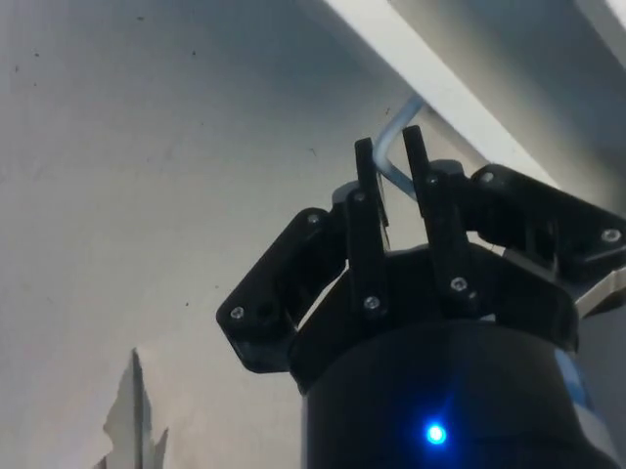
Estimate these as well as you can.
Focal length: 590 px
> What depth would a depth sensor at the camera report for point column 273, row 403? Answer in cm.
72
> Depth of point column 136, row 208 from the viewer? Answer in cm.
53
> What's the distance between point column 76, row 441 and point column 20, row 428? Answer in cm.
6
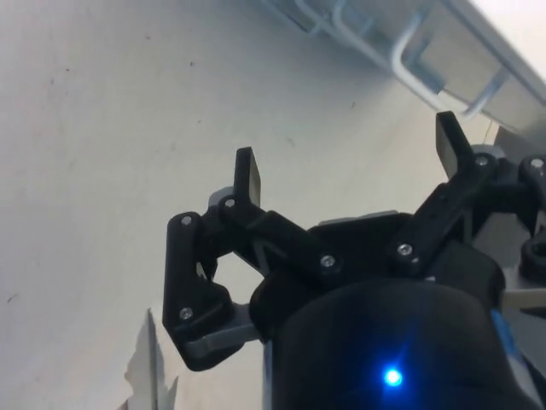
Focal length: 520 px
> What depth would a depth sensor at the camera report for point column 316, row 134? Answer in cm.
60
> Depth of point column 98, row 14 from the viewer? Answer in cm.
47
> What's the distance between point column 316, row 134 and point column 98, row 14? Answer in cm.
26
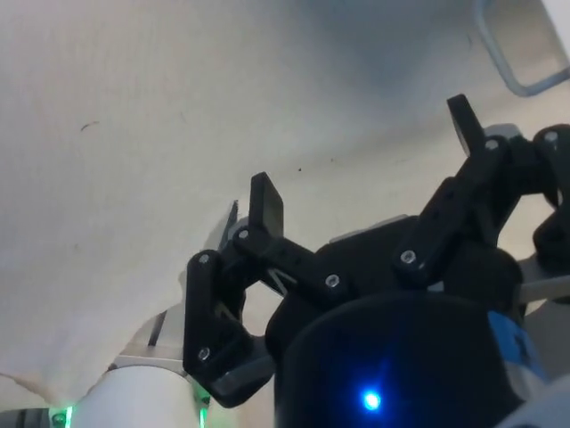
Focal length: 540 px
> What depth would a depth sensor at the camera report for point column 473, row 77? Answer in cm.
53
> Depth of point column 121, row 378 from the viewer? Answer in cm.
59
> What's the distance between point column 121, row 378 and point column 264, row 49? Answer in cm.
37
